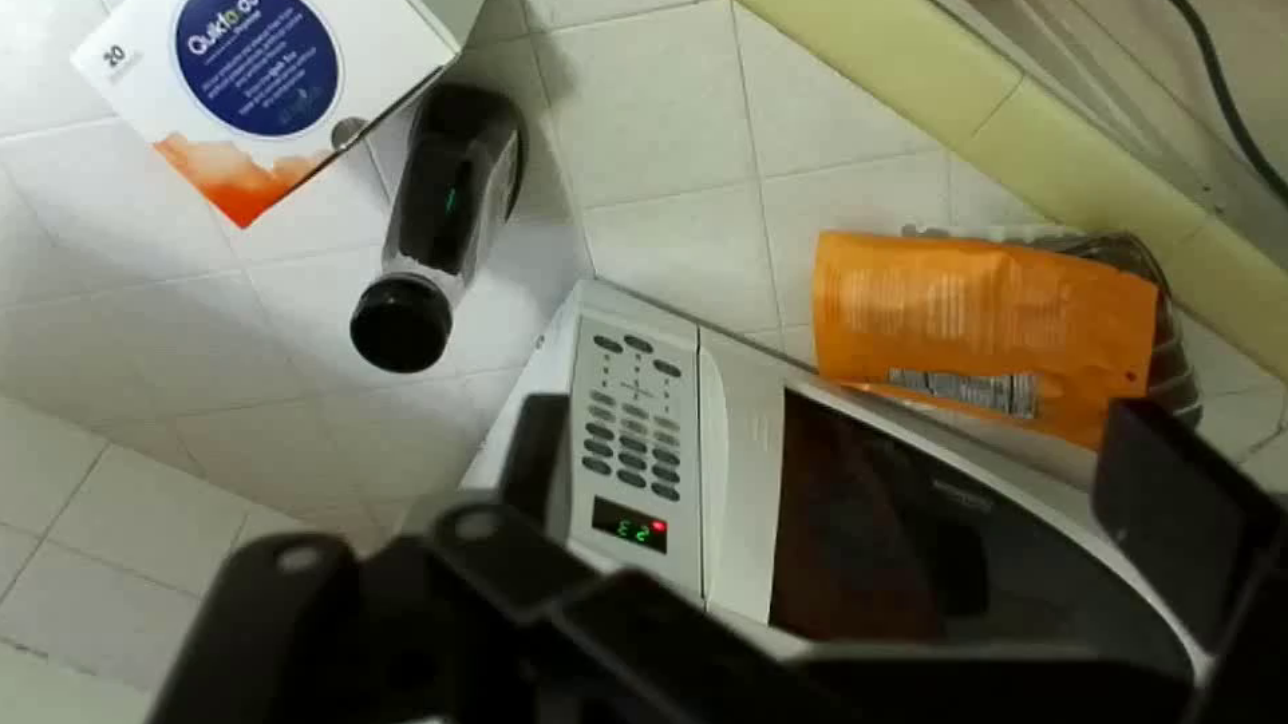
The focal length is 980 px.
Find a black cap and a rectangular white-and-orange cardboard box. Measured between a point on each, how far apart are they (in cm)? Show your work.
Black cap: at (402, 317), depth: about 40.3 cm
Rectangular white-and-orange cardboard box: at (300, 16), depth: about 38.8 cm
Difference across the image: about 12.4 cm
Depth difference = 40.3 - 38.8 = 1.5 cm
Distance = sqrt(difference across the image^2 + depth difference^2) = sqrt(12.4^2 + 1.5^2) = 12.5 cm
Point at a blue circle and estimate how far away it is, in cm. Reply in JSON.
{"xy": [253, 46], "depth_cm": 39.3}
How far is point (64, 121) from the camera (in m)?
0.563
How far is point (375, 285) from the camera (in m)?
0.409
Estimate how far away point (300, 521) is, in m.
0.754
